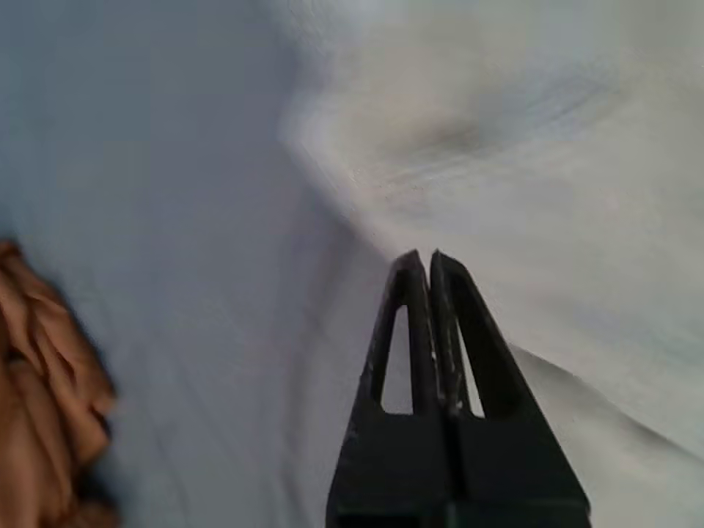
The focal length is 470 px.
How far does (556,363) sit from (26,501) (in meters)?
0.407

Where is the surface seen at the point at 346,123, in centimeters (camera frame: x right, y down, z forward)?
(-0.2, -6.9, 23.5)

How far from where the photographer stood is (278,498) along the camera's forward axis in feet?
1.134

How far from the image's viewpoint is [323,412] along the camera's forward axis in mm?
309

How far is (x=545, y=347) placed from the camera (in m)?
0.234

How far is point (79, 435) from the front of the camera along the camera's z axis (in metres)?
0.389

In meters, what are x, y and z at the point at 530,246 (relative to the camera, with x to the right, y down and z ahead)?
(0.087, -0.008, 0.225)

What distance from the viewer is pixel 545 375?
0.801 feet

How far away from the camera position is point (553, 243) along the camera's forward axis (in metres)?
0.221

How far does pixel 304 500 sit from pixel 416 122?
0.269m

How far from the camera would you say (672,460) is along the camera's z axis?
23.0 cm

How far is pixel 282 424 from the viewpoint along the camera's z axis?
1.065 ft

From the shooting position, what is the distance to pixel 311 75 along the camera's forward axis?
0.236 meters

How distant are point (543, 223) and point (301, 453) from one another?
0.222 meters

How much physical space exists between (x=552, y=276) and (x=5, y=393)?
0.390 m

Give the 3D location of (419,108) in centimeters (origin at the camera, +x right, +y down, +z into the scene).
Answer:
(3.2, -7.4, 22.4)

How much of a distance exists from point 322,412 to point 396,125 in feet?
0.614
